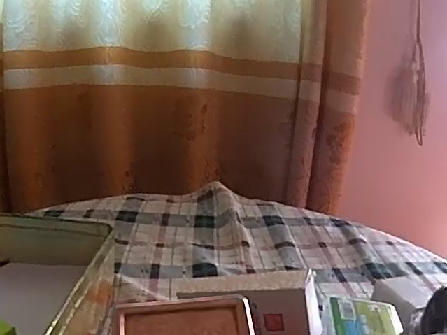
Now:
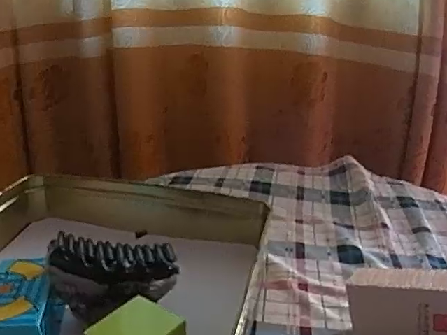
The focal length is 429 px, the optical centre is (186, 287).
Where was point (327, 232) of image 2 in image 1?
[185, 253]
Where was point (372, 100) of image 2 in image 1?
[253, 128]
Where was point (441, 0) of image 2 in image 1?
[321, 26]
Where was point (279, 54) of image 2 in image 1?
[161, 89]
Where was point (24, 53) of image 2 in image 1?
out of view
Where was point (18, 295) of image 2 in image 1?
out of view
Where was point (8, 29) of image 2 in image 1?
out of view
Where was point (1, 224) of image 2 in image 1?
out of view
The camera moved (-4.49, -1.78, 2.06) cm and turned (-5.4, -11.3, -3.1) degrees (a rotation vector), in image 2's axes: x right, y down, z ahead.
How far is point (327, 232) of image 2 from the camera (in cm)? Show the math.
Match in image 1: (185, 253)
Lens distortion: too large to triangulate
Estimated depth ~ 35.5 cm
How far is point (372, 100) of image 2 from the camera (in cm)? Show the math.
Match in image 1: (253, 128)
Lens distortion: too large to triangulate
Estimated depth ~ 63.3 cm
